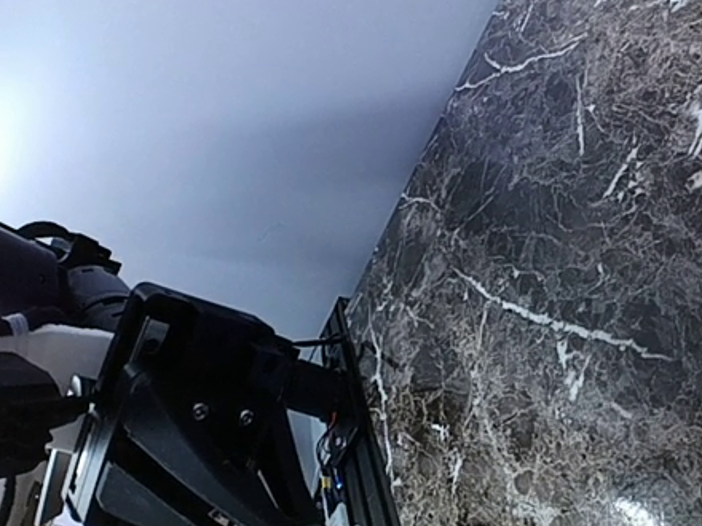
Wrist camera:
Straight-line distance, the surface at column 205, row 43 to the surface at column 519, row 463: 0.642 m.
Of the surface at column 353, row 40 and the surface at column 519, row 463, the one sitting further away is the surface at column 353, row 40.
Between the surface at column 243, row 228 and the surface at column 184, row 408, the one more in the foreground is the surface at column 184, row 408.
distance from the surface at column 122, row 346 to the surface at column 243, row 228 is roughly 0.614 m
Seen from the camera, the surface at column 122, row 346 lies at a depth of 0.180 m.
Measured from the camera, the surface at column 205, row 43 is 0.688 m away.
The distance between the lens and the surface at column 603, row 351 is 0.278 m.
